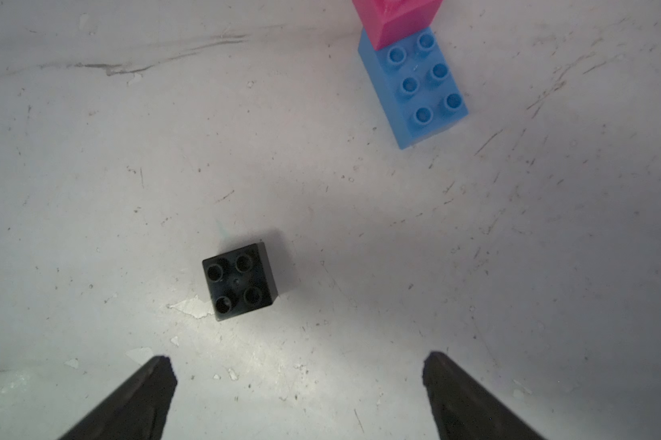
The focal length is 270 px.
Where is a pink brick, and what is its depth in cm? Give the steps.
Position in the image: (398, 10)
Edges: (358, 15), (435, 15)
Apparent size = 435 − 358 = 77 px
True size ≈ 3.7 cm
Distance = focal length × true size ÷ apparent size = 270 × 3.7 ÷ 77 = 13.0 cm
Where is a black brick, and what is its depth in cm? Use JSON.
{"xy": [238, 281], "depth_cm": 14.5}
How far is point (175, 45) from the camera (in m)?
0.177
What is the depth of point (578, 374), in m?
0.147
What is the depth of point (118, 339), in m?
0.168
